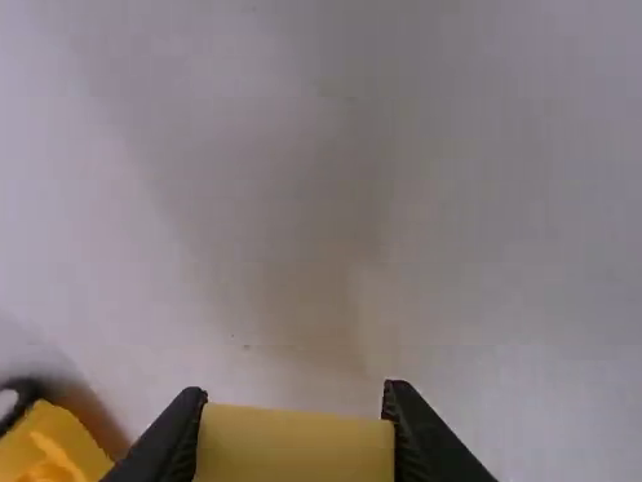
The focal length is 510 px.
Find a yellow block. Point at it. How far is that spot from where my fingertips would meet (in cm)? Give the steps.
Where the fingertips would meet: at (301, 412), depth ≈ 9.5 cm
Yellow block: at (293, 473), depth ≈ 8.0 cm
Ahead = object depth − fingertip depth = 8.0 − 9.5 = -1.5 cm
Right of the fingertips ≈ -0.1 cm
Down from the fingertips ≈ 0.4 cm
Straight-line distance = √(ahead² + right² + down²) = √((-1.5)² + (-0.1)² + 0.4²) = 1.6 cm
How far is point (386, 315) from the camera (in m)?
0.12
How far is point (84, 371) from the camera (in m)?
0.15
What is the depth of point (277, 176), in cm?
10.4
